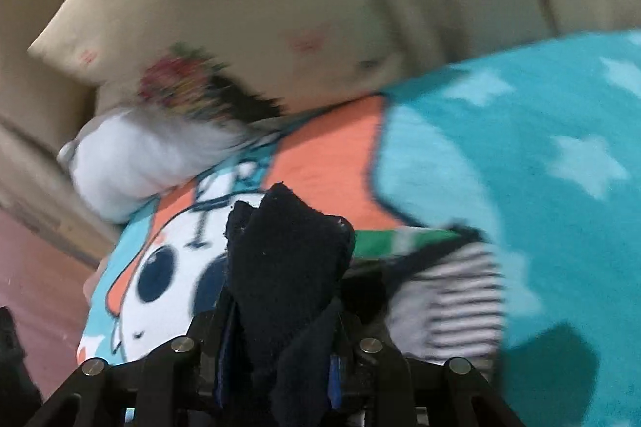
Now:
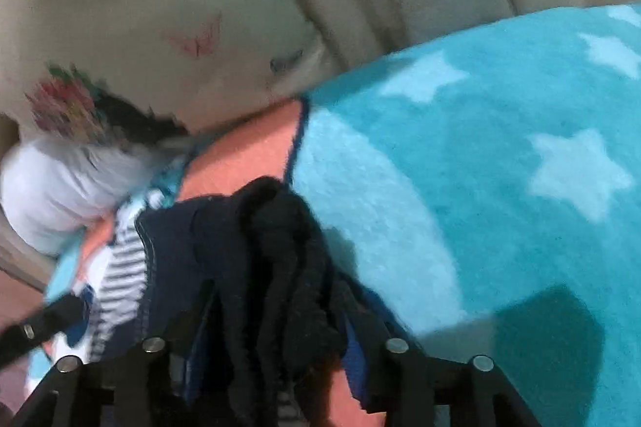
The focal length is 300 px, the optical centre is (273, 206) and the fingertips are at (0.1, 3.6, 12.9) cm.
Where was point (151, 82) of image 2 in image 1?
[267, 67]
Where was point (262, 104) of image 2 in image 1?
[350, 96]
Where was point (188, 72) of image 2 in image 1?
[296, 64]
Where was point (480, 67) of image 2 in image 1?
[519, 82]
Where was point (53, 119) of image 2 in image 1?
[159, 92]
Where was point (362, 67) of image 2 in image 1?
[431, 73]
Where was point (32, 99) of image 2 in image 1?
[146, 72]
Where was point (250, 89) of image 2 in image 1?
[343, 83]
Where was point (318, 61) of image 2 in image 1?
[397, 65]
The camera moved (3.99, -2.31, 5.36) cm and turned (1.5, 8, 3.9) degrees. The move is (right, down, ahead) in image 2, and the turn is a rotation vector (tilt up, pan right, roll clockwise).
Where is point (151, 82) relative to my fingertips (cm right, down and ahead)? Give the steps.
In image 1: (267, 67)
Lens distortion: too large to triangulate
Estimated depth: about 19.2 cm
Right of the camera: about -8.8 cm
Down from the camera: about -9.0 cm
From the fingertips = (right, down, depth) - fingertips = (-8.8, -9.0, 19.2) - (0.1, 3.6, 12.9) = (-8.9, -12.6, 6.3) cm
Is that point where the fingertips would close? no
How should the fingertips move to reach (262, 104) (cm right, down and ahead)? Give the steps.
In image 1: (350, 96)
Lens distortion: too large to triangulate
Estimated depth: about 24.3 cm
Right of the camera: about -0.9 cm
Down from the camera: about -8.7 cm
From the fingertips = (right, down, depth) - fingertips = (-0.9, -8.7, 24.3) - (0.1, 3.6, 12.9) = (-1.0, -12.3, 11.4) cm
Is that point where the fingertips would close? no
